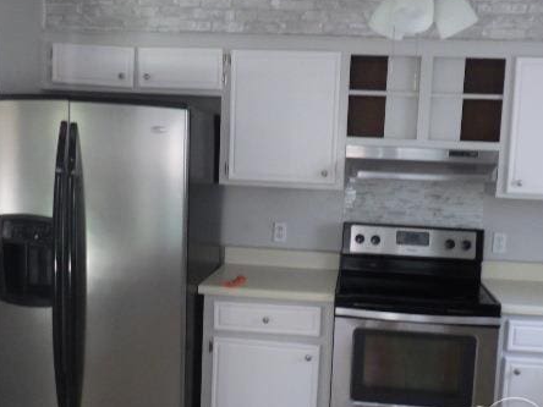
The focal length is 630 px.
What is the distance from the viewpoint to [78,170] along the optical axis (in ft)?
8.63

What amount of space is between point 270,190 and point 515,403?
1.61 metres

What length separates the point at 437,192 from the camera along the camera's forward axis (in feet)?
10.8

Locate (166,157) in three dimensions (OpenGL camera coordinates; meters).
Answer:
(-0.43, 0.19, -2.63)

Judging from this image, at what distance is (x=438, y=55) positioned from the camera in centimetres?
302

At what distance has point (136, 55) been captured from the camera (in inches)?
126

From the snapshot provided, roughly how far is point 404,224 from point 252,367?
109cm

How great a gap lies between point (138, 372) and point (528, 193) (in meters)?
1.98

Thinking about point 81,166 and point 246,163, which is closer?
point 81,166

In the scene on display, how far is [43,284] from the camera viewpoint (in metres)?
2.71

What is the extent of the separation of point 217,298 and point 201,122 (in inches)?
31.6

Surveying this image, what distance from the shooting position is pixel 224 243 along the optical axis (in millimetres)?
3467

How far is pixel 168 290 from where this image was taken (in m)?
2.68

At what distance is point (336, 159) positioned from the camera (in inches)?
121

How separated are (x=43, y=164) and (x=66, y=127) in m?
0.19

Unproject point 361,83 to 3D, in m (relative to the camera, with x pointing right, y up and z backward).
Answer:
(0.45, 0.60, -3.18)

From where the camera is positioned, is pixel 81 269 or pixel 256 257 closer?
pixel 81 269

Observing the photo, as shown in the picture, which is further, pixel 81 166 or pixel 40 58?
pixel 40 58

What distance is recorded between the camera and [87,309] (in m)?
2.69

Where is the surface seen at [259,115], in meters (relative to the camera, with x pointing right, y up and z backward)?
(-0.06, 0.43, -3.12)

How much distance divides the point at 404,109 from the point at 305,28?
623 mm
